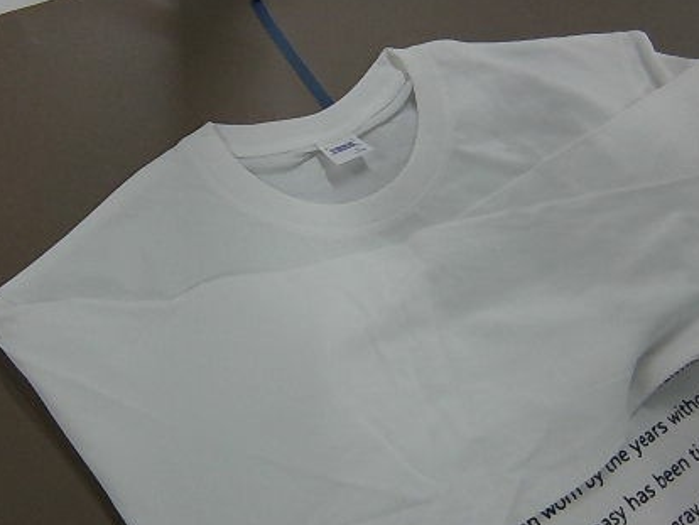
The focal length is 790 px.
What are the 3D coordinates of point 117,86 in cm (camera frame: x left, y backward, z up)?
(15.5, -51.7, 11.8)

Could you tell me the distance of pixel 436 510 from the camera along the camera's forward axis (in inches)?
16.61

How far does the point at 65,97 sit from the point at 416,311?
267mm

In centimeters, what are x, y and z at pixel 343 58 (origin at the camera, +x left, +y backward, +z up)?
(0.5, -57.3, 14.9)

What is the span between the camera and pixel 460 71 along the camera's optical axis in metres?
0.59

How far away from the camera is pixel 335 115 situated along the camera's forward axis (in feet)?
1.78

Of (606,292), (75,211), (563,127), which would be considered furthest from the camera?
(563,127)

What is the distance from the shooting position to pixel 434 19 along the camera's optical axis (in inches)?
24.13

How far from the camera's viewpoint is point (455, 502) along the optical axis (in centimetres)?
42.7

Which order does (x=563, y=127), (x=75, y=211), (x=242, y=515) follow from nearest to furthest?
(x=242, y=515) → (x=75, y=211) → (x=563, y=127)

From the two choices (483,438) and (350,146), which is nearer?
(483,438)

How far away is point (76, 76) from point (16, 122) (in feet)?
0.17

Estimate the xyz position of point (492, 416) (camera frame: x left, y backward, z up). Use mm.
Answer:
(-81, -456, -88)

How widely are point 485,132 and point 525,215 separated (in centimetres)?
7.1

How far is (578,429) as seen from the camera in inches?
18.29

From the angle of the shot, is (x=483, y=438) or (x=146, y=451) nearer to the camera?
(x=146, y=451)

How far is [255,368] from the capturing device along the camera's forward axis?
44.0 centimetres

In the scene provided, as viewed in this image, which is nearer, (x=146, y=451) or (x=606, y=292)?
(x=146, y=451)

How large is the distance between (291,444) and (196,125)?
22.3 centimetres

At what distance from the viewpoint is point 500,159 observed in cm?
55.8

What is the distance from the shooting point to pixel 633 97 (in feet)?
2.01

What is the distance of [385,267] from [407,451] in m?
0.12

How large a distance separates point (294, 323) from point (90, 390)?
0.398 feet
